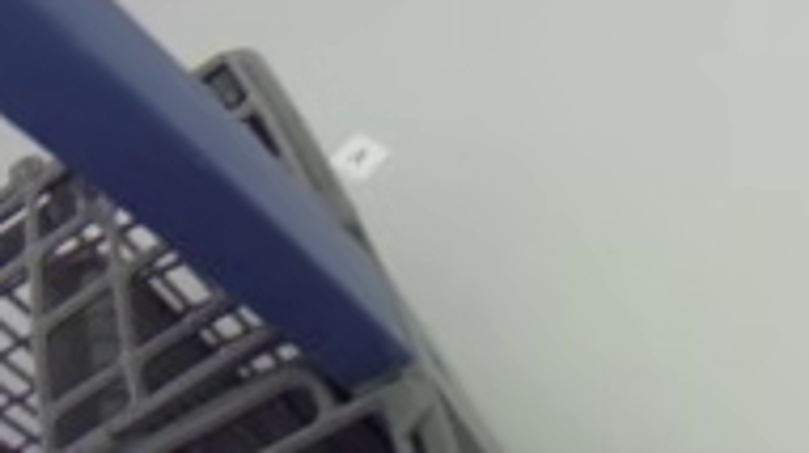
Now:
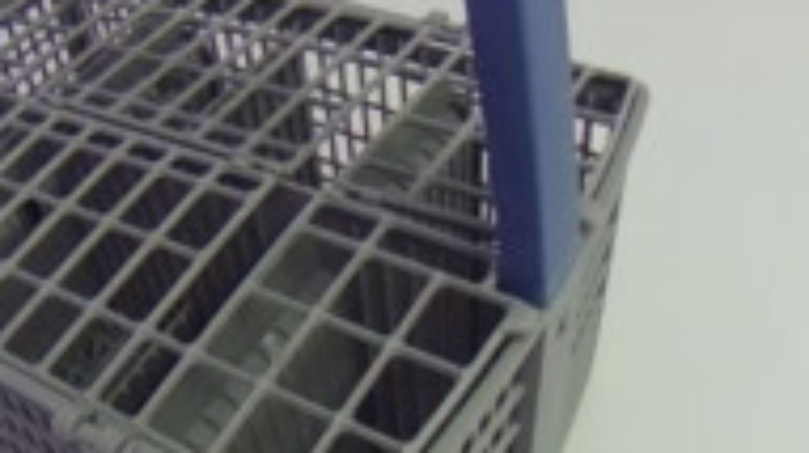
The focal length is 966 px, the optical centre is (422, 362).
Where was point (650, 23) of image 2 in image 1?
[760, 32]
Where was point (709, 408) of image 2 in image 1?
out of view
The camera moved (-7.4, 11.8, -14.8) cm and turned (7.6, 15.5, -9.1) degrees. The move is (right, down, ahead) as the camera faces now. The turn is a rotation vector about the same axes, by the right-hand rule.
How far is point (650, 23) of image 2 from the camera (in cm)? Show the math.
Match in image 1: (760, 32)
Lens distortion: too large to triangulate
Depth ≈ 46.2 cm
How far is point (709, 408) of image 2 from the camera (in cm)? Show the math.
Match in image 1: out of view, so can't triangulate
Depth ≈ 31.8 cm
